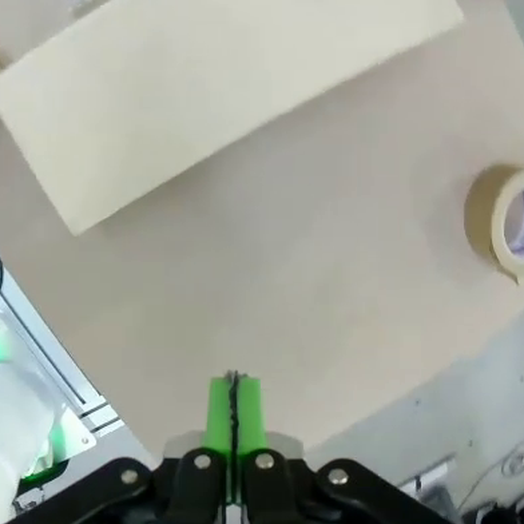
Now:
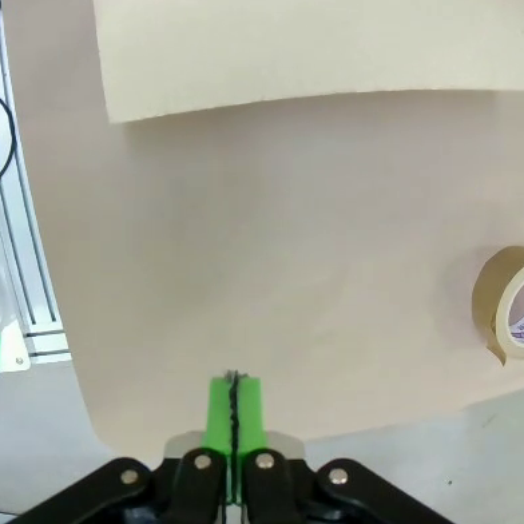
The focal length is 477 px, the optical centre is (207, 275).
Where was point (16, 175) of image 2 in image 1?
[13, 282]
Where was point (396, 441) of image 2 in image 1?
[458, 360]
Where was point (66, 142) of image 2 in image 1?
[43, 249]
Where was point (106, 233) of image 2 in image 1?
[113, 313]
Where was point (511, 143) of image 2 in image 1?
[447, 75]
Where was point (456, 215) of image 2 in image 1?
[421, 165]
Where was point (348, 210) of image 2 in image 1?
[319, 205]
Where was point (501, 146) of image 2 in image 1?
[440, 82]
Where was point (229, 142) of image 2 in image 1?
[187, 190]
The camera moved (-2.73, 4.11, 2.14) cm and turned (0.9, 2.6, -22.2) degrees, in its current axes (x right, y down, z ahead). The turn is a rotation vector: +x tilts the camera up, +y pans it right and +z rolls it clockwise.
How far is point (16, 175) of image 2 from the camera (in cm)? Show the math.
Same point in image 1: (13, 282)
Lens distortion: too large to triangulate
Depth: about 56.0 cm
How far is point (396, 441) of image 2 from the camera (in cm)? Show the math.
Same point in image 1: (458, 360)
Lens distortion: too large to triangulate
Depth: about 160.3 cm
